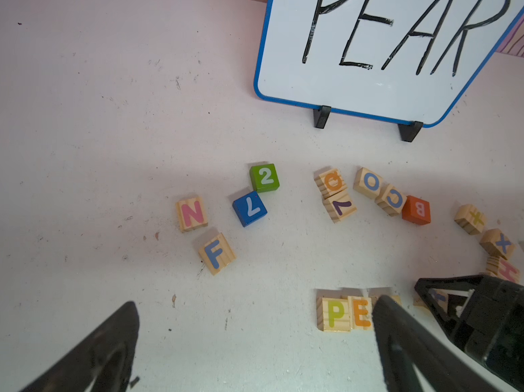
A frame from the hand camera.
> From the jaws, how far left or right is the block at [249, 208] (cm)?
Right 0.3 cm.
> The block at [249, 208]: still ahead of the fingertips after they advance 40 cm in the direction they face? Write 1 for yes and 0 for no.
0
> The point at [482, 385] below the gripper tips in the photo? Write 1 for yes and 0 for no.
1.
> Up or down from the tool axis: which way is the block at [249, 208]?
Down.
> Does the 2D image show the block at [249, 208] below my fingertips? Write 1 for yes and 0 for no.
0.
